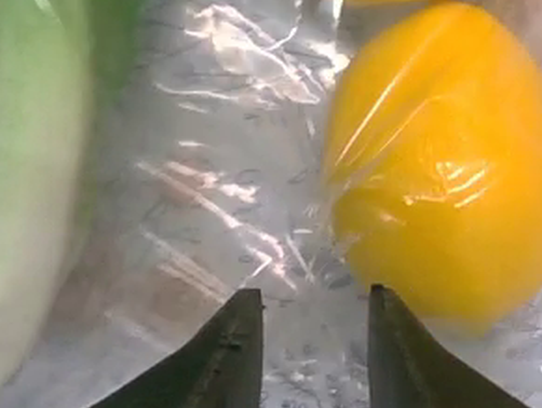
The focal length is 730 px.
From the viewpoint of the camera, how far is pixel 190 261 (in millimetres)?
249

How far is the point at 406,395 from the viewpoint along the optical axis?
0.089 metres

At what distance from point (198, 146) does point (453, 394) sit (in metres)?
0.170

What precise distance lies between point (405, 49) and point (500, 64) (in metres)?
0.023

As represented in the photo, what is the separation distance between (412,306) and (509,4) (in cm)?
10.4

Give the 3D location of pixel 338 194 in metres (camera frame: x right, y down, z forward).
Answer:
(0.016, -0.002, 0.178)

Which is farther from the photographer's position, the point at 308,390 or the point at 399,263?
the point at 308,390

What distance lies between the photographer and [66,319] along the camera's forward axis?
0.855 ft

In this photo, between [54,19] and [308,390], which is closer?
[54,19]

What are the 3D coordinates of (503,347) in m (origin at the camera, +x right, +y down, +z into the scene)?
(0.074, 0.045, 0.226)

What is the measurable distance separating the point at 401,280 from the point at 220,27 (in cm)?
11.3

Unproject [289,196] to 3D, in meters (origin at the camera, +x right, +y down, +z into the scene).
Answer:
(0.006, -0.002, 0.240)

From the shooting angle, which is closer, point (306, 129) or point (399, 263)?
point (399, 263)

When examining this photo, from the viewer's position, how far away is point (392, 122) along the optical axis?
16.9 cm

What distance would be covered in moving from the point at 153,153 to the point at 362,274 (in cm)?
9.8

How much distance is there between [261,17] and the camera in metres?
0.240

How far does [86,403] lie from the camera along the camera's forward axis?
26.0 centimetres

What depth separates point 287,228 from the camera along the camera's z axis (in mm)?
241

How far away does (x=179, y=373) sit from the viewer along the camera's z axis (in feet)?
0.321

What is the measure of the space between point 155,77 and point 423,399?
184 mm

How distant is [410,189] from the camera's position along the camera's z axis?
167 mm
